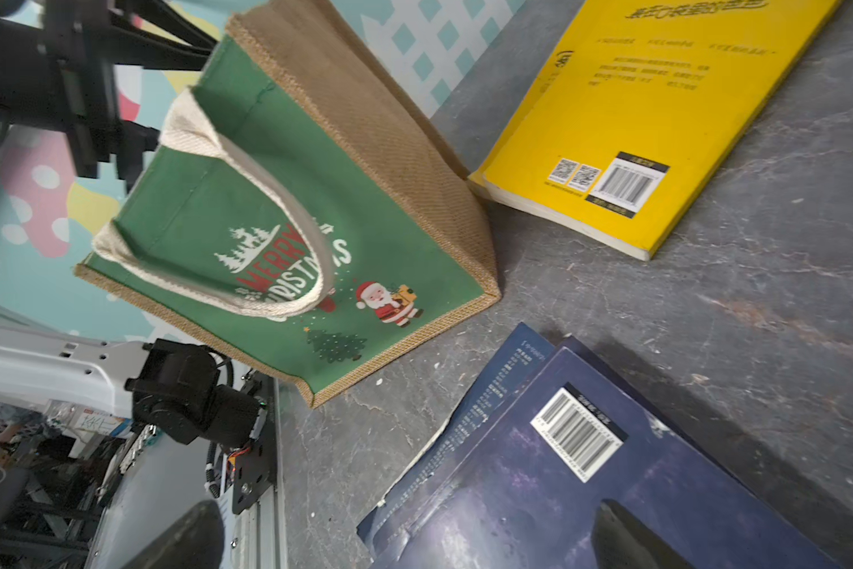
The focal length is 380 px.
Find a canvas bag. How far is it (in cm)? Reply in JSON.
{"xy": [299, 144], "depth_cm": 23.4}
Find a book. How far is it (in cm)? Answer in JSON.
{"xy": [612, 149], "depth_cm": 26.3}
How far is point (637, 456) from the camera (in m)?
0.17
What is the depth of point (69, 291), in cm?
63.0
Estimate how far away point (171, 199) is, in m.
0.25
